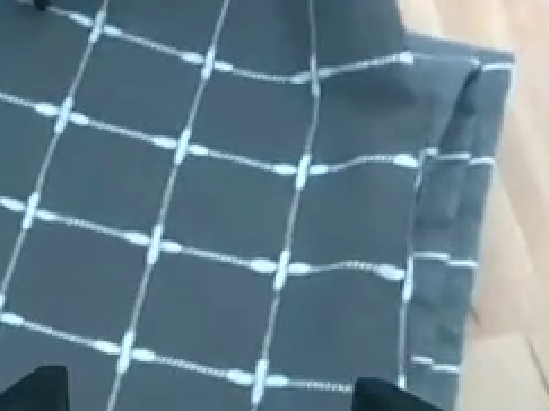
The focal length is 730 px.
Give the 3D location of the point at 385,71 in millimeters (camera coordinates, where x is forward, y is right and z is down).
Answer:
(232, 32, -40)

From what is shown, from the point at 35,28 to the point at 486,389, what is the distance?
0.551 ft

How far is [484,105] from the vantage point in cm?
24.0

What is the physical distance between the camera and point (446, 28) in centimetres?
25.3

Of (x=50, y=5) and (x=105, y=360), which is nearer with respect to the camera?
(x=105, y=360)

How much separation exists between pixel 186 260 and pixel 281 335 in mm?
32

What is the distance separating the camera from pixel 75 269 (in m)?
0.189

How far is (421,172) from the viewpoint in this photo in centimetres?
22.2

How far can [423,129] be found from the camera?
229 mm

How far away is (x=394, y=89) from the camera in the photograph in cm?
23.1

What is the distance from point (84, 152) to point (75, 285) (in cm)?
4.2

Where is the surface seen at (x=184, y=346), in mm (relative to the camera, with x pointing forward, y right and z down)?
(185, -24, 37)

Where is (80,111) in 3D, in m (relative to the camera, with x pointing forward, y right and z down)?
(0.213, -0.058, -0.028)

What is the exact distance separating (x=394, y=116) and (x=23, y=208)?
11.3 cm

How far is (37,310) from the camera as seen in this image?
182 mm

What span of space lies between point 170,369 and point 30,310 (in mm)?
40

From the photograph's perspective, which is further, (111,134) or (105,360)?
(111,134)

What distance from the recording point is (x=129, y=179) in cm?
20.6

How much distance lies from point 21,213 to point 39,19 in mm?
69

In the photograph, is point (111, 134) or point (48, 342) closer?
point (48, 342)

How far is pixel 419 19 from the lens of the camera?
0.832ft
